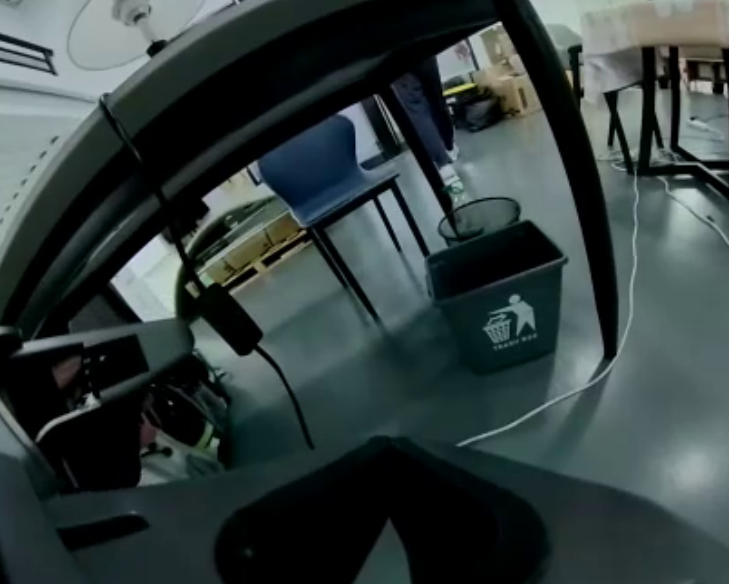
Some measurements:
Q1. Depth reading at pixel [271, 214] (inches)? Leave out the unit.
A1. 87.4

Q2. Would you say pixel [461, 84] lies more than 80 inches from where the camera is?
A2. yes

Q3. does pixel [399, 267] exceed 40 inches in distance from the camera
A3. yes

